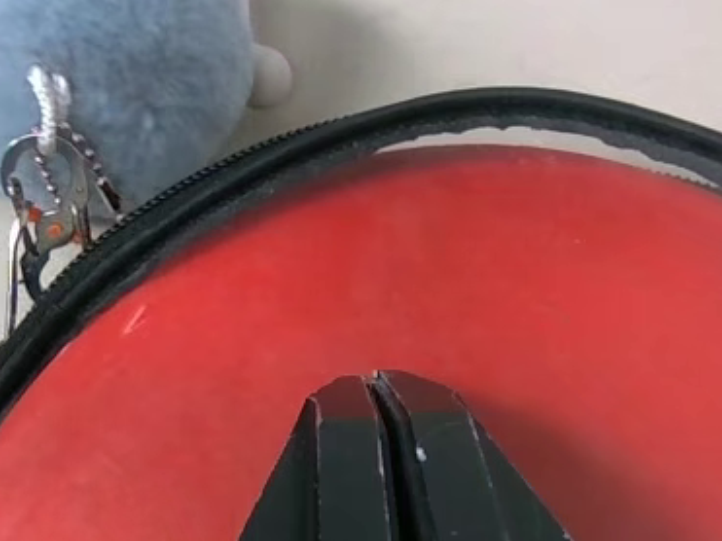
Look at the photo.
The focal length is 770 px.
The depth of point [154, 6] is 5 inches.
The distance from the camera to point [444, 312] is 5 inches.
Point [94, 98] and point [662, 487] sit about 4 inches from each other.
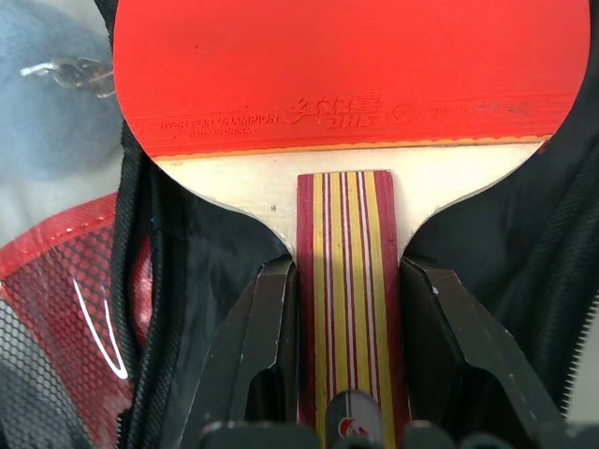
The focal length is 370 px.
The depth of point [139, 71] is 4 inches.
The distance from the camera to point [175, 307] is 5 inches.
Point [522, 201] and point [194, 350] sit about 5 inches from each other.
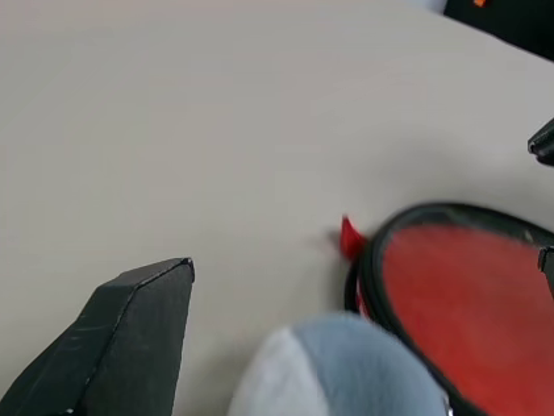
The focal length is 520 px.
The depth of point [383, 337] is 6 inches.
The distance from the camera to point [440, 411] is 5 inches.
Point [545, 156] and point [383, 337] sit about 5 inches from each other.
